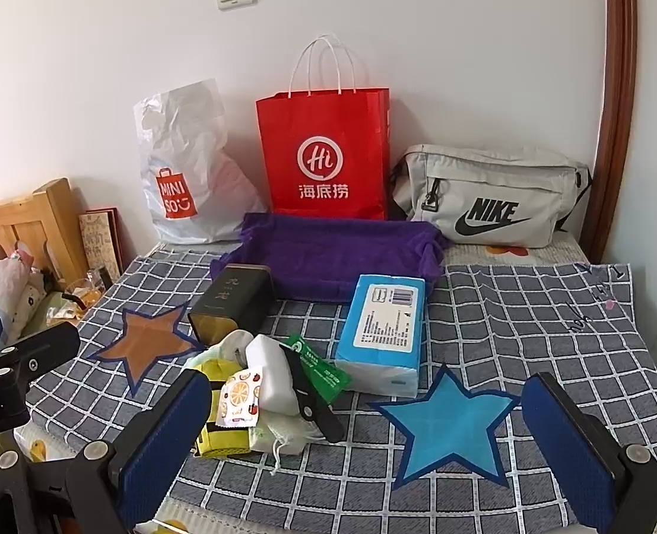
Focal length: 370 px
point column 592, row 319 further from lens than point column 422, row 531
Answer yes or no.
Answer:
Yes
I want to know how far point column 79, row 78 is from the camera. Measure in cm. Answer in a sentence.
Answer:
Point column 79, row 78 lies at roughly 75.4 cm from the camera.
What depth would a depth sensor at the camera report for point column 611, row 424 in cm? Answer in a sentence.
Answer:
Measured from the camera, point column 611, row 424 is 29.3 cm away.
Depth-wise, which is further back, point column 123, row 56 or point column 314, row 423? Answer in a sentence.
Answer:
For point column 123, row 56 versus point column 314, row 423, the deeper object is point column 123, row 56.
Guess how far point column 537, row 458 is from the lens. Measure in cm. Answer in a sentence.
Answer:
Point column 537, row 458 sits 29.0 cm from the camera.
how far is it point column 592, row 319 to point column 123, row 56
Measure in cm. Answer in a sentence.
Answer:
The direct distance between point column 592, row 319 and point column 123, row 56 works out to 114.6 cm.
